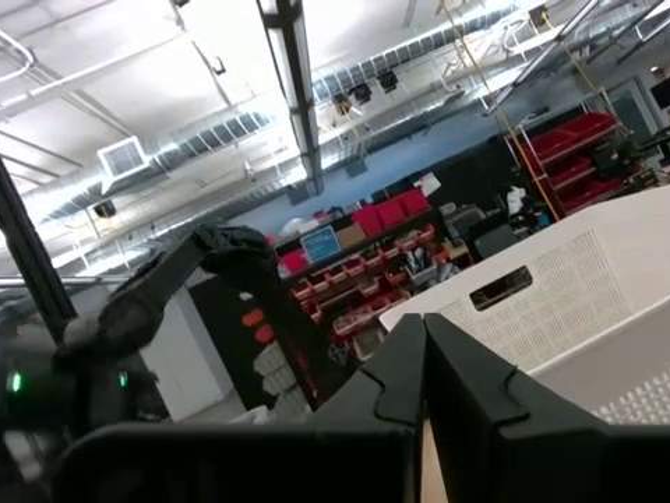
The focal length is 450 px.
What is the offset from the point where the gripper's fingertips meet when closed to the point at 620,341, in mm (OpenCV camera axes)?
(89, 15, 55)

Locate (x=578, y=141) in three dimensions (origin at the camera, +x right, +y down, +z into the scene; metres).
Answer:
(2.780, -1.252, 4.902)

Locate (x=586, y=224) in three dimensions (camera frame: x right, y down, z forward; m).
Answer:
(0.309, -0.033, 0.525)

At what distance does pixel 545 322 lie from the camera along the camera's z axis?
1.687ft

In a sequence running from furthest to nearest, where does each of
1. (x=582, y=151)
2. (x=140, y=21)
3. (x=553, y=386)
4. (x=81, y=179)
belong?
(x=582, y=151) > (x=81, y=179) > (x=140, y=21) > (x=553, y=386)

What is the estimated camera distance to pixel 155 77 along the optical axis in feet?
11.553

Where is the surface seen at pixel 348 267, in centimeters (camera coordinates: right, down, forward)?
(7.8, 8.8, 246.8)

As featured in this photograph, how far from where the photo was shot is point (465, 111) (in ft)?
17.289

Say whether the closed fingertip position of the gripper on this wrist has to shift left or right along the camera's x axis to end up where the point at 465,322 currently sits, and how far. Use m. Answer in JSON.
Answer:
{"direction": "right", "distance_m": 0.134}

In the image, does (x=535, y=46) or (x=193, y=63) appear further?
(x=535, y=46)

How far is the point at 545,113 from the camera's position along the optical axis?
5.163 metres

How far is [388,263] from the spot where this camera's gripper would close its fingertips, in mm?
2361

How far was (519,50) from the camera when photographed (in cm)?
500.6

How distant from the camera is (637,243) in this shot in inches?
18.14

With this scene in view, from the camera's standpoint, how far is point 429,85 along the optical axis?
16.687ft

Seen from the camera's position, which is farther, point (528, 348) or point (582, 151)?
point (582, 151)

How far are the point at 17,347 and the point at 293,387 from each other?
2.595m

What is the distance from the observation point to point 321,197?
5291 millimetres

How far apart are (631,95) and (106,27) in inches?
209.56

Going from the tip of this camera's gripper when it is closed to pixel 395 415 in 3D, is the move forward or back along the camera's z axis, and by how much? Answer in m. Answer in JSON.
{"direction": "back", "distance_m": 0.049}

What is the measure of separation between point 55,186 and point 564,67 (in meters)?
5.512

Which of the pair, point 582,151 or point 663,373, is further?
point 582,151

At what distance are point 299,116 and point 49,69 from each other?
1.641 m

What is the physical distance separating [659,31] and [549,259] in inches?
246.96

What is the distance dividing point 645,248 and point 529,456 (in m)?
0.512

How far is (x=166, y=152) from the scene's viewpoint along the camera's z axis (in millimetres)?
4079

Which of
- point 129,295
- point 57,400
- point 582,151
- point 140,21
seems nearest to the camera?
point 57,400
